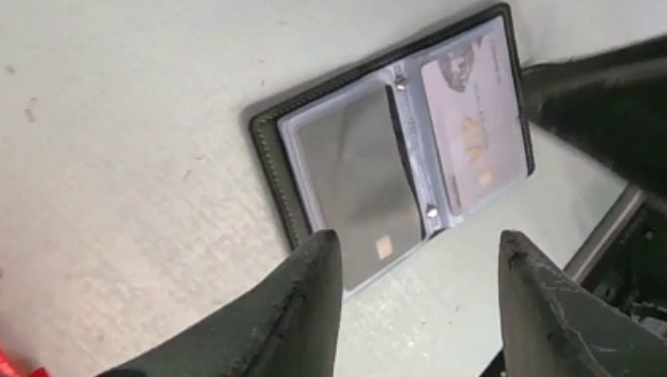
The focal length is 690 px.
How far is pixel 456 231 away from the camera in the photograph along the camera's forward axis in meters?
0.381

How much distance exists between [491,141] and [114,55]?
0.204m

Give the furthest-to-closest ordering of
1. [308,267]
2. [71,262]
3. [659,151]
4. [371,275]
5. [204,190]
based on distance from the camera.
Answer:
[371,275] > [204,190] > [71,262] > [659,151] > [308,267]

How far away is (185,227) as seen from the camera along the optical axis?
0.955 ft

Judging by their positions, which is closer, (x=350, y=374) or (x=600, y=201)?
(x=350, y=374)

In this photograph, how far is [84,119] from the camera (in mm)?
259

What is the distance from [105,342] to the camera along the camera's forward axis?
0.933ft

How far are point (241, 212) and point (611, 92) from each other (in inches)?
6.33

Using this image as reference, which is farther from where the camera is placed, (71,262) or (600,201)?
(600,201)

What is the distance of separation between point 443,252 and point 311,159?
0.111 m

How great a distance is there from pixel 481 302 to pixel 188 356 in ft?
1.126

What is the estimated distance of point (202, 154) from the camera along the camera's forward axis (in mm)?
287

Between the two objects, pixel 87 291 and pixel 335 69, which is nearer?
pixel 87 291

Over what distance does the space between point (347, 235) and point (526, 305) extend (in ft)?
0.761

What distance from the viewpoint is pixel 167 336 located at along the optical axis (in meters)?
0.298

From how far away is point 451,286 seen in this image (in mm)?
389

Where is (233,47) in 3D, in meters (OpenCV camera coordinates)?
(-0.039, -0.057, 0.282)

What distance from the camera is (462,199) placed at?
14.69 inches

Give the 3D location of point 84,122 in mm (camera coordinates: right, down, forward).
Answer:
(-88, -24, 259)

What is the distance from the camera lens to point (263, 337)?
9.1 cm

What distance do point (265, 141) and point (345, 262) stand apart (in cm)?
7.7

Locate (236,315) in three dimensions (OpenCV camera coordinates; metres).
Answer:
(-0.013, 0.018, 0.100)

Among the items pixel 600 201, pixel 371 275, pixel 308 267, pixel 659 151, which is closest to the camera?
pixel 308 267
